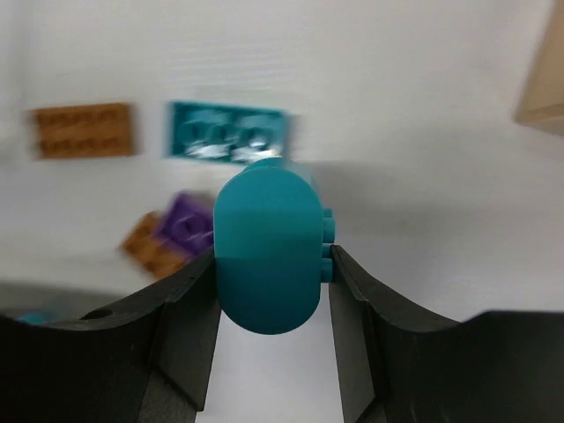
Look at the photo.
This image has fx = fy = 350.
If this photo were cut into a left photo and a right photo, which one, right or left, would the orange lego at (97,129) mostly be missing from?
(A) right
(B) left
Answer: A
Which side of the purple lego at (187,225) is the orange lego at (97,129) not on, right or left?
(A) right
(B) left
Answer: A
If this image were projected onto a see-through screen, is the purple lego at (187,225) on the right or left for viewers on the projector's side?
(A) right
(B) left
Answer: B
